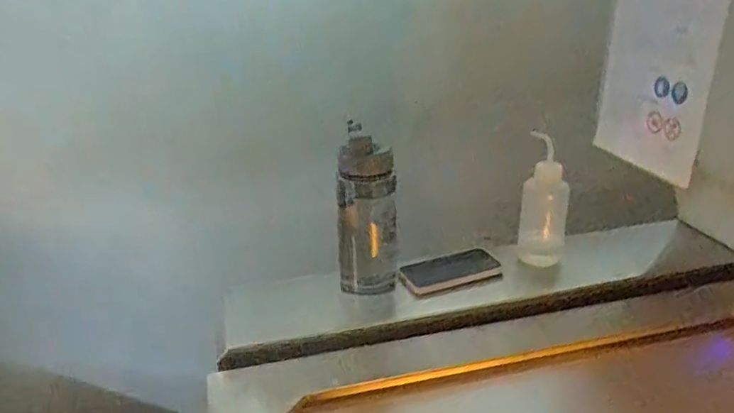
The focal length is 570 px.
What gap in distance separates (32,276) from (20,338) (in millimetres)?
213

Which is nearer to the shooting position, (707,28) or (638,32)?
(707,28)

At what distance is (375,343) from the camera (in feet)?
2.667

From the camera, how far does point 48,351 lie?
1.579 m

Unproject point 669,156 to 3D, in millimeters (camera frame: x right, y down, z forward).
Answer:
(424, -70, 797)

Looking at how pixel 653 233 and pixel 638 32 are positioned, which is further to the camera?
pixel 653 233

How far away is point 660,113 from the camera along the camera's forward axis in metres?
0.814

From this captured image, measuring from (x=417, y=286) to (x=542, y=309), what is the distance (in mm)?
200

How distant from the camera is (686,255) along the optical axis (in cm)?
110.7

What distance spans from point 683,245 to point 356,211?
2.187ft

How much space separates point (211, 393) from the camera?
27.39 inches

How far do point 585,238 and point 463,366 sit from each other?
49.1 cm

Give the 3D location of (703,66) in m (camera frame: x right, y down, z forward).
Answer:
(0.442, -0.184, 0.745)

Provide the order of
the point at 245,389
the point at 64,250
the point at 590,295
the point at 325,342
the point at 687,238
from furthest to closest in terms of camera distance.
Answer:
1. the point at 64,250
2. the point at 687,238
3. the point at 590,295
4. the point at 325,342
5. the point at 245,389

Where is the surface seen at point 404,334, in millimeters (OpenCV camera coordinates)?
(55, 189, 836)

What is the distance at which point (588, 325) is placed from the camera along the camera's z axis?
865mm

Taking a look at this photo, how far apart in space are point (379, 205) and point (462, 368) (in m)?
0.273

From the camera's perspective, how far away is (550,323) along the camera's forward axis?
862mm

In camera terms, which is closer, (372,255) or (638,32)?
(638,32)

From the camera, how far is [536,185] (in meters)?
0.945

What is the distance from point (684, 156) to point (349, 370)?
0.542 m

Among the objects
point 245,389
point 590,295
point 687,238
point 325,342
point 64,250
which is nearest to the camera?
point 245,389

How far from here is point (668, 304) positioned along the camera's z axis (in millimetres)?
879
